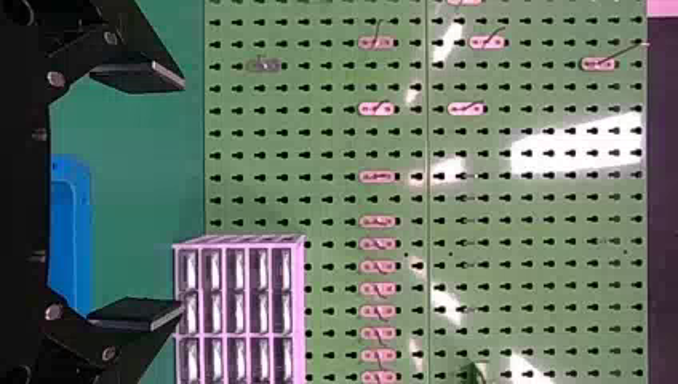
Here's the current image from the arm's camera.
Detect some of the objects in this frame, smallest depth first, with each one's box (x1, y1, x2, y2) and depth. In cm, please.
blue plastic tray: [48, 155, 93, 317]; 25.6 cm
pink drawer organizer: [173, 235, 305, 384]; 61.3 cm
pink pegboard hook: [358, 101, 395, 117]; 76.5 cm
pink pegboard hook: [448, 101, 488, 117]; 76.6 cm
pink pegboard hook: [469, 35, 508, 50]; 76.6 cm
pink pegboard hook: [580, 58, 619, 72]; 76.6 cm
pink pegboard hook: [360, 282, 398, 298]; 76.6 cm
pink pegboard hook: [360, 304, 397, 322]; 76.6 cm
pink pegboard hook: [360, 237, 398, 251]; 76.7 cm
pink pegboard hook: [361, 349, 397, 363]; 76.7 cm
pink pegboard hook: [360, 259, 397, 275]; 76.8 cm
pink pegboard hook: [358, 35, 395, 51]; 76.8 cm
pink pegboard hook: [361, 326, 397, 341]; 77.0 cm
pink pegboard hook: [358, 170, 398, 184]; 77.0 cm
green pegboard: [205, 0, 648, 384]; 77.0 cm
pink pegboard hook: [360, 214, 397, 229]; 77.0 cm

